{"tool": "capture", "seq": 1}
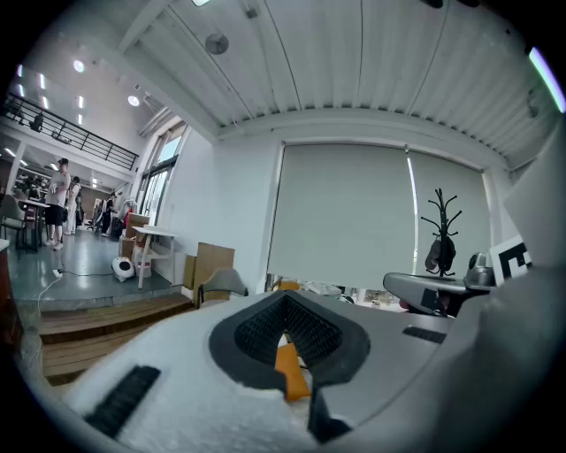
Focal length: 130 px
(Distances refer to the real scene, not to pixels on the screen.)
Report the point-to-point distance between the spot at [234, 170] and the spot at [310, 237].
139 centimeters
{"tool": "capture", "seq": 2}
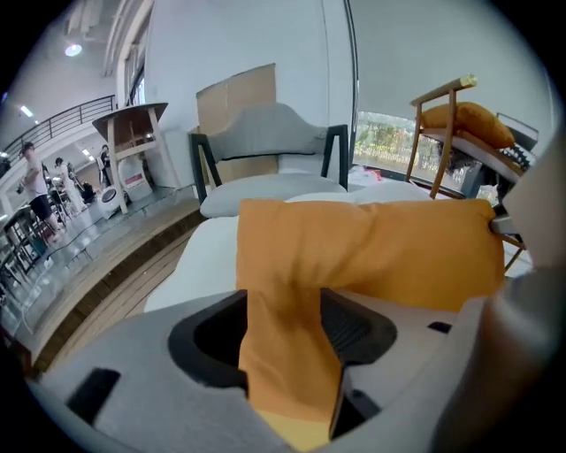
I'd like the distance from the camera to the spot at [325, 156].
51 centimeters
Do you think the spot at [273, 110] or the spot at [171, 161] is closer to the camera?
The spot at [273, 110]
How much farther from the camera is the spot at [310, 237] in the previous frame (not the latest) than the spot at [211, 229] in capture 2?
126 centimeters
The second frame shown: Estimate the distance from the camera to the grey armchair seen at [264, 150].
60 centimeters
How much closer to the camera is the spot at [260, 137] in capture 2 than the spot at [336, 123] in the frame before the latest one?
84 centimeters
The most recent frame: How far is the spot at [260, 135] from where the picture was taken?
56 centimeters
